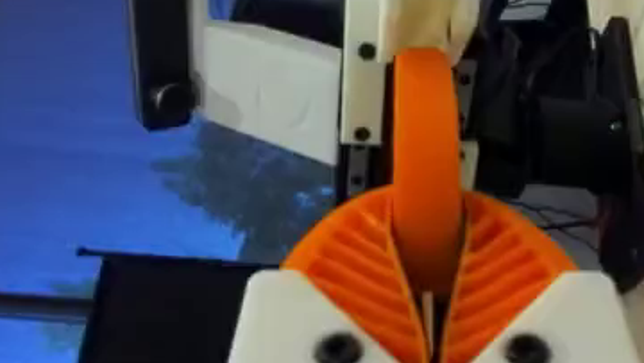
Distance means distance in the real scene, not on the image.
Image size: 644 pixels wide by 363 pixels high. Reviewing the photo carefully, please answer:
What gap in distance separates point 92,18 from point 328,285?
2934 millimetres

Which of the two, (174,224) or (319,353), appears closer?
(319,353)

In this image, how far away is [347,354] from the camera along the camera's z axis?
0.469 ft

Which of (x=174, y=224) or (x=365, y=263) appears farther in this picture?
(x=174, y=224)

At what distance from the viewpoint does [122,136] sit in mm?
2696

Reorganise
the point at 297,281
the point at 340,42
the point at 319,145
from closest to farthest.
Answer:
the point at 297,281, the point at 319,145, the point at 340,42

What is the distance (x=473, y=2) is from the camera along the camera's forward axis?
0.223 metres

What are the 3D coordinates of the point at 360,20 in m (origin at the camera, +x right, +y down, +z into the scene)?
(0.017, -0.069, 0.278)

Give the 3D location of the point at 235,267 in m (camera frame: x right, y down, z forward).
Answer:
(-0.256, 0.260, 2.047)

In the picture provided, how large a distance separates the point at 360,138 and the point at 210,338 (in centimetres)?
171.2

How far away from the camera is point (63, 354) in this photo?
95.19 inches

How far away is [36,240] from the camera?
257.4 cm

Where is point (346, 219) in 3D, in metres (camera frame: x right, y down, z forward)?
(0.007, 0.010, 0.179)

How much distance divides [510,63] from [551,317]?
229mm

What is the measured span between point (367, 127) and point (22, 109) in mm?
2716

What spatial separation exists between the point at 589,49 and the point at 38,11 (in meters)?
2.789

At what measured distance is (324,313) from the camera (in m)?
0.153

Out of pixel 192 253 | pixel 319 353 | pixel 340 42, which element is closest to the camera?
pixel 319 353

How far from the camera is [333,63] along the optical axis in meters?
0.314

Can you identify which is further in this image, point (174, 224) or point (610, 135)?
point (174, 224)

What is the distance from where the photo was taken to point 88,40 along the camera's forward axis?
2.826 metres

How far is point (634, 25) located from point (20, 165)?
259.7 cm

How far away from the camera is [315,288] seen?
16.2 centimetres
